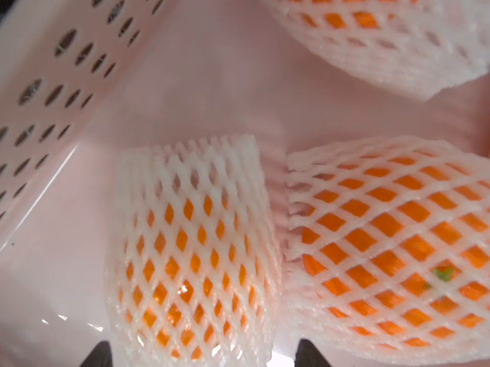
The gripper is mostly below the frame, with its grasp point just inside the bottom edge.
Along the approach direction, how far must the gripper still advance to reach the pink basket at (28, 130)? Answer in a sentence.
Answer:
Looking down the gripper's axis, the fingertips are behind the pink basket at (28, 130) by 0.028 m.
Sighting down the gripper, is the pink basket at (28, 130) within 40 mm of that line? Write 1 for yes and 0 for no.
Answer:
0
